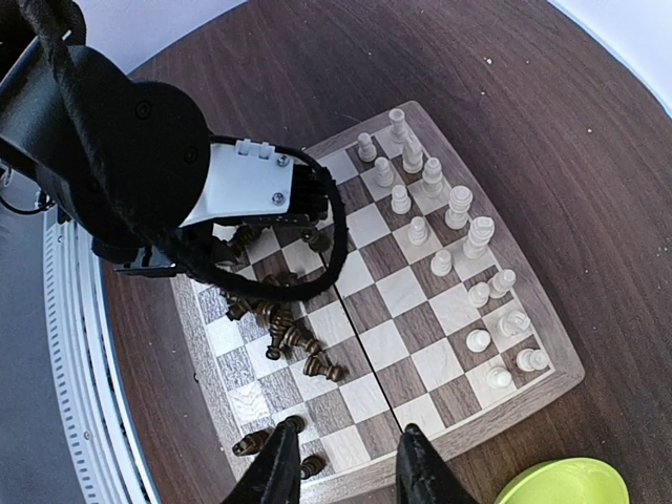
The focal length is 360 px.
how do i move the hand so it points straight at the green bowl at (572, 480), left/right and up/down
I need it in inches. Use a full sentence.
For a straight-on approach to the green bowl, shift the end effector 7.1in right and 6.2in down.
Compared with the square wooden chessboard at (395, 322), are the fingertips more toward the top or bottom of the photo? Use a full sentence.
The fingertips are closer to the bottom edge than the square wooden chessboard at (395, 322).
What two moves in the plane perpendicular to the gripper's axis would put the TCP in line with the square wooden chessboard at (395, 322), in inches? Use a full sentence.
The in-plane displacement from the gripper axis to the square wooden chessboard at (395, 322) amounts to 1.5in right and 2.6in down.
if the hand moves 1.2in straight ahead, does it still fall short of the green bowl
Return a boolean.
True
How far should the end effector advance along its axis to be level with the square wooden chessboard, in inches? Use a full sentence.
The axial distance from the jaws to the square wooden chessboard is 6.0in.
